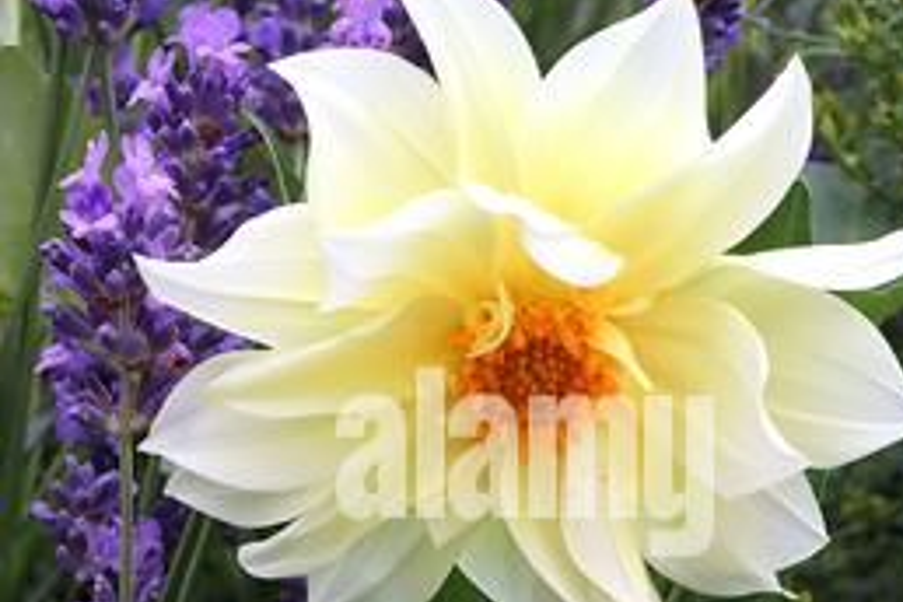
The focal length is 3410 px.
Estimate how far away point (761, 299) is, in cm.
45.2
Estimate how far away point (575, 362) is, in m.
0.452
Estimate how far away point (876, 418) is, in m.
0.449
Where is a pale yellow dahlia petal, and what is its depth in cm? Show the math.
Position in the image: (341, 365)
Opposite edges: (225, 400), (453, 327)
Span in pixels = sqrt((453 - 225)^2 + (400 - 327)^2) = 239 px
Physical span: about 3.1 cm
Depth = focal length * physical span / span in pixels = 3410 * 3.1 / 239 = 44.2 cm
